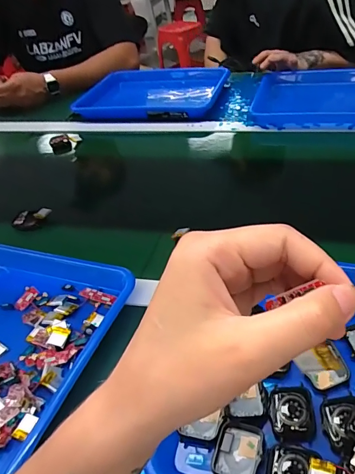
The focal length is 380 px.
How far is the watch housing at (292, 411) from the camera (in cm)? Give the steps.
Opposite edges: (292, 387), (292, 442)
Physical size ~ 4.6 cm
Size in the image = 442 - 387 = 55 px
Depth = focal length * physical size / size in the image = 380 * 4.6 / 55 = 31.8 cm
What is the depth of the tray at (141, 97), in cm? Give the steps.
Opposite edges: (77, 98), (219, 96)
Physical size ~ 34.7 cm
Size in the image = sqrt((219 - 77)**2 + (98 - 96)**2) = 142 px
Depth = focal length * physical size / size in the image = 380 * 34.7 / 142 = 92.9 cm
